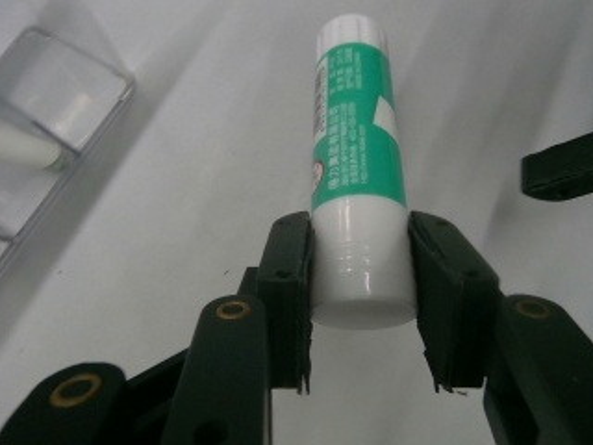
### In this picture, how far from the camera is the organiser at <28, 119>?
Roughly 17.6cm from the viewpoint.

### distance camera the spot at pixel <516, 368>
It's about 6.0cm away.

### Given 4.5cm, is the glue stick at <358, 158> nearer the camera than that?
no

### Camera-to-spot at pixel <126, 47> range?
18.6cm, roughly.

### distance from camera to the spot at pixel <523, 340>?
Somewhere near 6.0cm.

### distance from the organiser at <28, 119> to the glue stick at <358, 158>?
Approximately 15.8cm.

